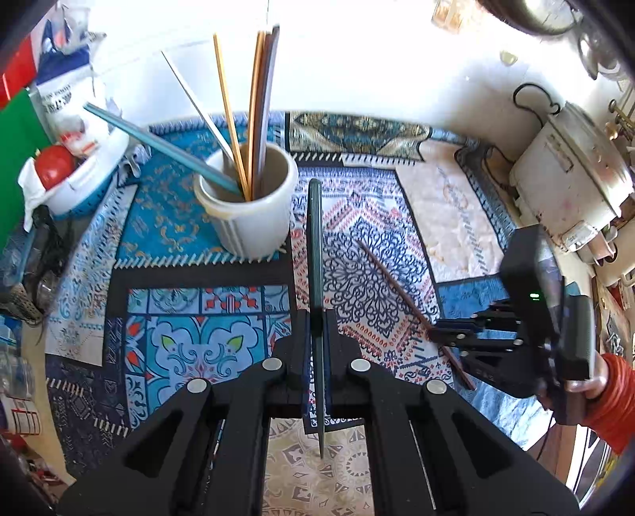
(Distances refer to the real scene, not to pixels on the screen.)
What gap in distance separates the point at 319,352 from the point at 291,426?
0.131 meters

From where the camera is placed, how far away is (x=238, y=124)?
320 millimetres

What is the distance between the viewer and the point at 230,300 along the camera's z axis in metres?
0.234

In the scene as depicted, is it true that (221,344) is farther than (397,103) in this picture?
No

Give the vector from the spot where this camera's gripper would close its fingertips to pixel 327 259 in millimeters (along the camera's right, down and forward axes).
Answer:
(11, -30, 141)

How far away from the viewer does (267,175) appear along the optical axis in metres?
0.225

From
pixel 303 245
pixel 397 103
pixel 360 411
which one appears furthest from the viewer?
pixel 397 103

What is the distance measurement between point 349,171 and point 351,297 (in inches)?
7.51

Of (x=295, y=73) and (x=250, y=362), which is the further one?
(x=295, y=73)

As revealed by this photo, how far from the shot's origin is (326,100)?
12.72 inches

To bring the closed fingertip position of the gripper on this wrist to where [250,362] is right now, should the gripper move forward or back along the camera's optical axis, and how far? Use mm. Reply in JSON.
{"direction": "forward", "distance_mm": 79}

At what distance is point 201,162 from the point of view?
180mm

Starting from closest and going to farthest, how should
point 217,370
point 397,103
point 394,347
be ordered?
point 217,370
point 394,347
point 397,103

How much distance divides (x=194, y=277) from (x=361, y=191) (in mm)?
241

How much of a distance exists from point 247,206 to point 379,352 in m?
0.188

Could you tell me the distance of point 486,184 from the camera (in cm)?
39.7

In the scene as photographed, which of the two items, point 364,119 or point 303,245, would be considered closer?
point 303,245

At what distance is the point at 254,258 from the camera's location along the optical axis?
10.10 inches

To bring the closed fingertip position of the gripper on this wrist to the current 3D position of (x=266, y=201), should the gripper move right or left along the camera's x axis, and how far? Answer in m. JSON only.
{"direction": "left", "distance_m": 0.039}

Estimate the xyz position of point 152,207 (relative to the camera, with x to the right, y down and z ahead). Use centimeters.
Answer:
(-22.5, -6.5, 27.3)

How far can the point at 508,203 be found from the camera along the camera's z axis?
384 mm

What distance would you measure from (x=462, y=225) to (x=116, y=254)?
0.496 metres

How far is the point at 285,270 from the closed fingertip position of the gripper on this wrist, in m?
0.135

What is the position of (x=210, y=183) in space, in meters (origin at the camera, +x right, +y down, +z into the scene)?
(-0.098, -0.065, 0.200)

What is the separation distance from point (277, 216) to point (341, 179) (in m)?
0.159

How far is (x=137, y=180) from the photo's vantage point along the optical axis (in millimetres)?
291

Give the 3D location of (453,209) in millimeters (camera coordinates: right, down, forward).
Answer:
(215, -73, 342)
